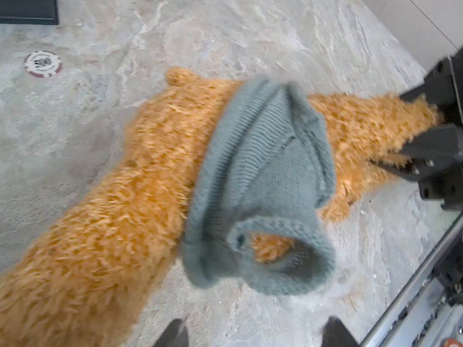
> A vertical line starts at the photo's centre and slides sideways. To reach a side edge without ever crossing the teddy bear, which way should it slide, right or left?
right
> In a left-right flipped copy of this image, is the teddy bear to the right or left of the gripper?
right
